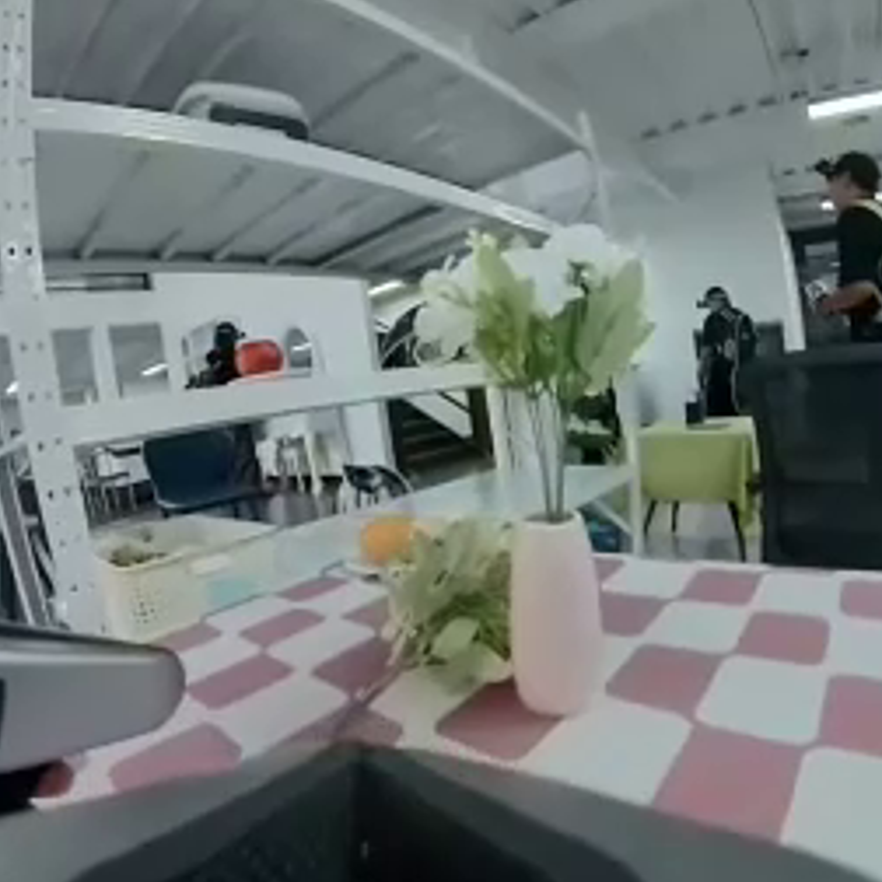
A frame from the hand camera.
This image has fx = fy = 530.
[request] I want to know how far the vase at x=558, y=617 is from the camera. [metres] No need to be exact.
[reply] 0.30 m
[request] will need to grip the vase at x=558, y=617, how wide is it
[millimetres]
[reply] 54 mm
